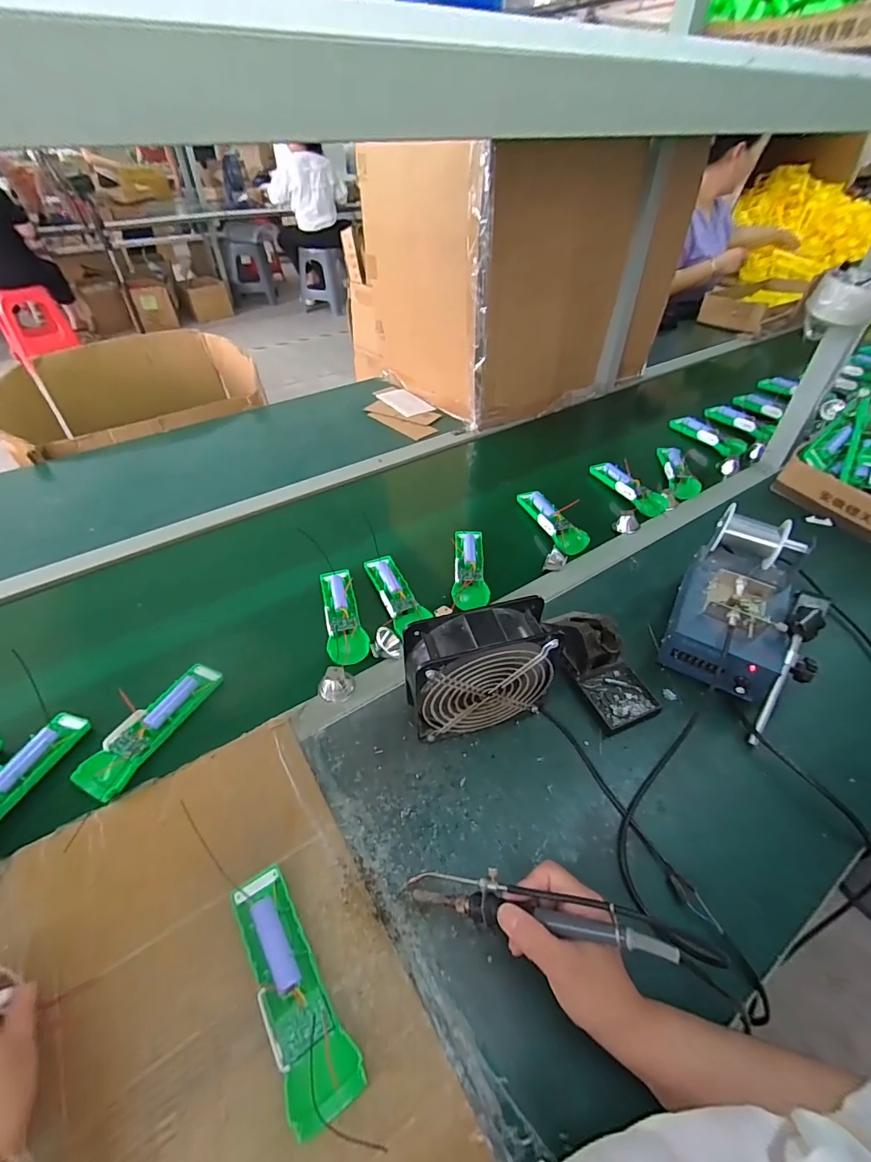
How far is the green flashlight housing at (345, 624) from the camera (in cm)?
63.2
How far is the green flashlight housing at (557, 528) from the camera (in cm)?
78.2
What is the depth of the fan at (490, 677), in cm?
48.9
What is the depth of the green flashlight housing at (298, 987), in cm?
34.8
